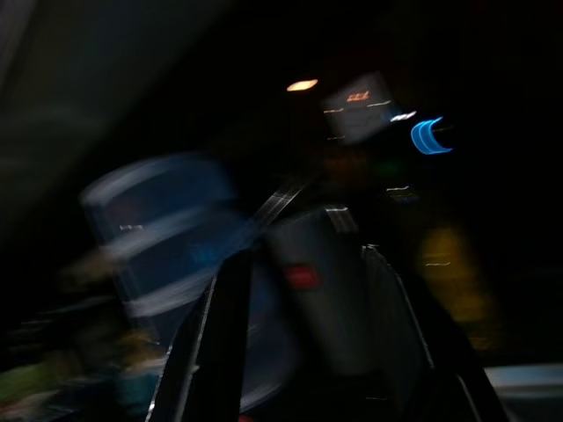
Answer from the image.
I'm trying to tell which is farther from the camera, the spot at (210, 312) or the spot at (455, 277).
The spot at (455, 277).

What's the z-distance of the spot at (369, 127) from the camera, in centimetres?
54.3 centimeters.

How far do you reckon the spot at (333, 142) is from the spot at (169, 305), in centimetres?
36.9 centimeters.

